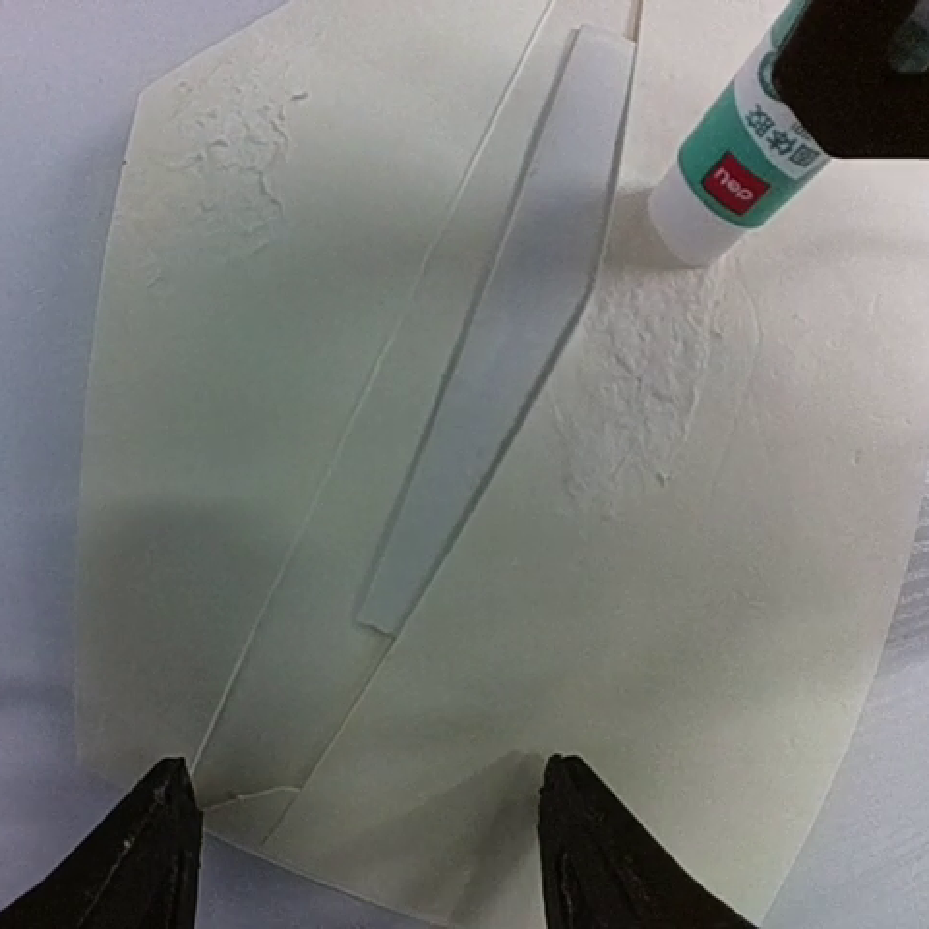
Depth aside, aligning with the white strip at x=500, y=388 needs a move of 0.8 inches to the right and 2.1 inches up.
The sideways correction needed to align the end effector with the cream envelope at x=703, y=542 is 2.2 inches to the right.
Along the gripper's pointing direction, the white strip at x=500, y=388 lies ahead of the fingertips by 1.5 inches.
Seen from the camera, the cream envelope at x=703, y=542 lies at a depth of 3.9 inches.
